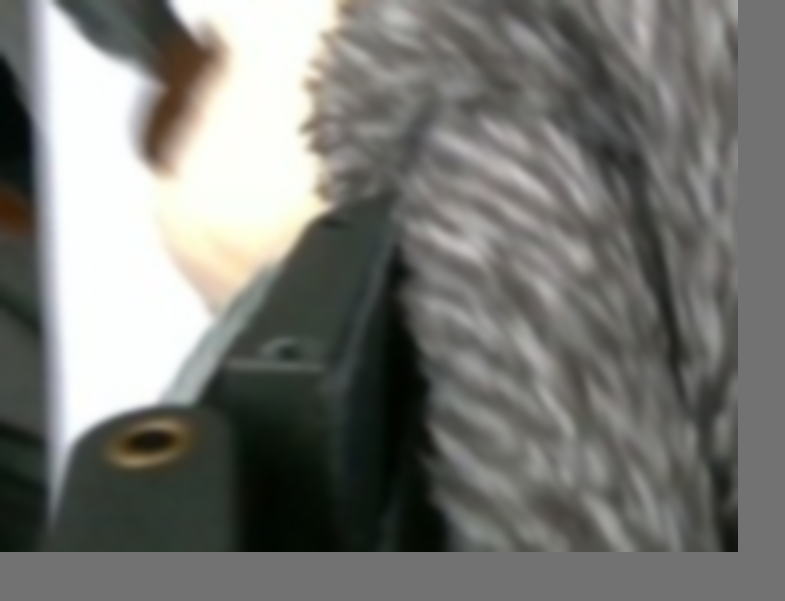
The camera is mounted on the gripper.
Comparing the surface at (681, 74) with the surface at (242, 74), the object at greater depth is the surface at (242, 74).
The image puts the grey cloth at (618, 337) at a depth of 7.8 centimeters.
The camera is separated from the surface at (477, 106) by 9.3 centimeters.
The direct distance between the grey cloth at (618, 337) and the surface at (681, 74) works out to 2.6 centimeters.
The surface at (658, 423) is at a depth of 7.6 centimeters.
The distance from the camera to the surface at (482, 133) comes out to 9.1 centimeters.
